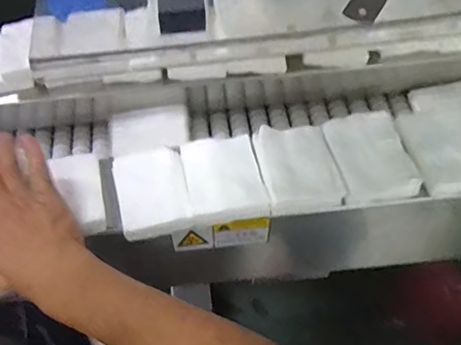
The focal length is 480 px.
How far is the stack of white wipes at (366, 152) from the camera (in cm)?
49.4
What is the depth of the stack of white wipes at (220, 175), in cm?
49.5
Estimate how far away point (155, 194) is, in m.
0.480
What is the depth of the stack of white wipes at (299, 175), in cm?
49.4
